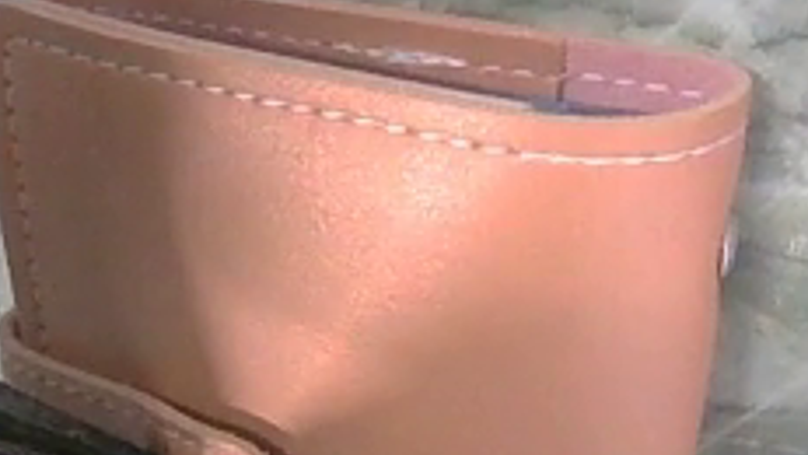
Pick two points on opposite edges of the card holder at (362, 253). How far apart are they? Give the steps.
Real size ≈ 7.6 cm
Edges: (14, 292), (703, 393)
Apparent size = sqrt((703 - 14)^2 + (393 - 292)^2) = 696 px
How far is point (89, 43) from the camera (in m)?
0.132
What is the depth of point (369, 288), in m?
0.129
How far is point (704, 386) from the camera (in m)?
0.136
